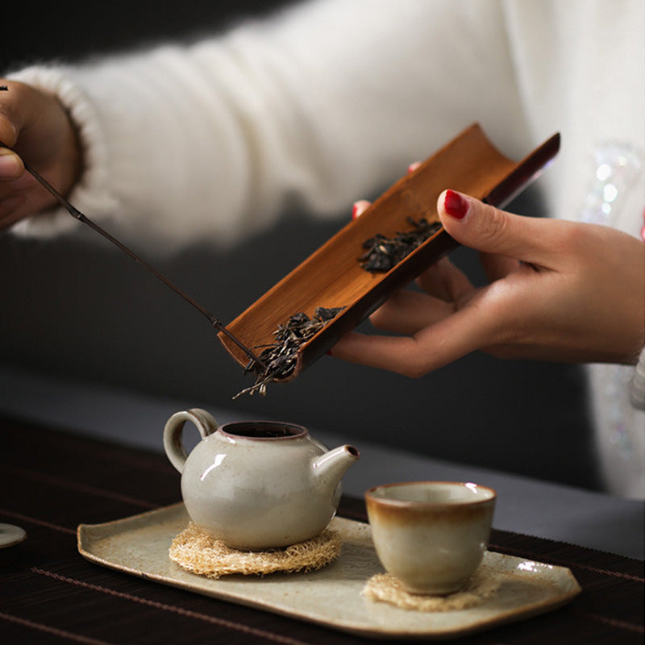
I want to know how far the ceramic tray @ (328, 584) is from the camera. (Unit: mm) 653 millimeters, roughly.
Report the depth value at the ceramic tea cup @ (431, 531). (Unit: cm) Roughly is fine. The ceramic tea cup @ (431, 531) sits about 60 centimeters away.
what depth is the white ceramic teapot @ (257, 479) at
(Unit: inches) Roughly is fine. Approximately 26 inches.
